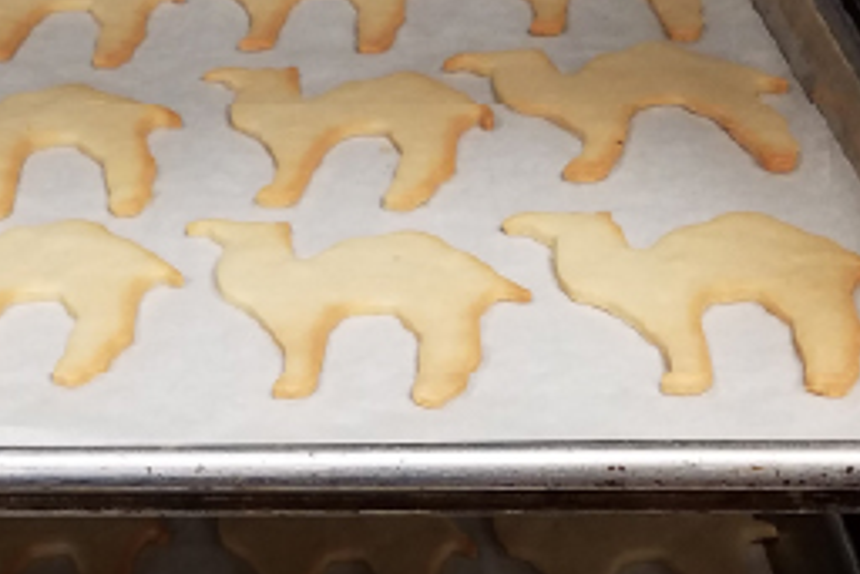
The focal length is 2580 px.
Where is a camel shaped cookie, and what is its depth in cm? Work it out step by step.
Position in the image: (636, 92)
Opposite edges: (445, 68), (781, 115)
Size in pixels = sqrt((781 - 445)^2 + (115 - 68)^2) = 339 px
Physical size ≈ 10.5 cm
Distance = focal length * physical size / size in pixels = 2580 * 10.5 / 339 = 79.9 cm
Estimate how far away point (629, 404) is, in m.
0.681
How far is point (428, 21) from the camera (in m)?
0.855
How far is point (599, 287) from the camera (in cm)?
71.5
